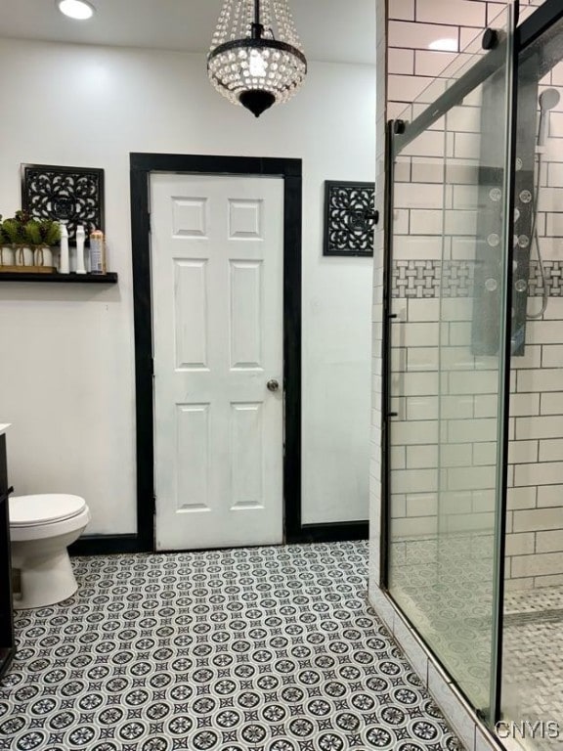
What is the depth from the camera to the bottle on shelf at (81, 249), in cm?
268.6
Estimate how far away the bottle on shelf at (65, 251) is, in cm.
267.0
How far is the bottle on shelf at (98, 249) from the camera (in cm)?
268.4
